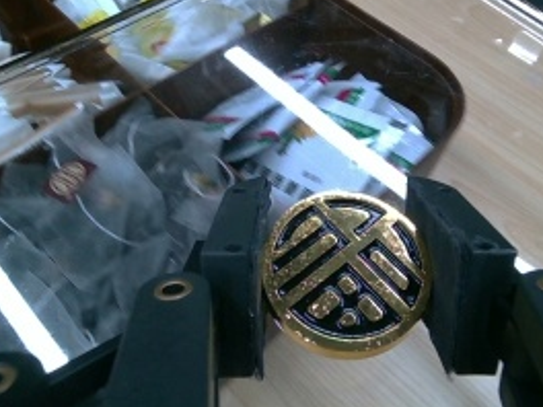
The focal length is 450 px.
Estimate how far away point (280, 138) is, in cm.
22.9
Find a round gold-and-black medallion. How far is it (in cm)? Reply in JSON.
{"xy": [344, 272], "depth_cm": 8.3}
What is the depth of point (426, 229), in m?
0.086
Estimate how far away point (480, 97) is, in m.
0.324
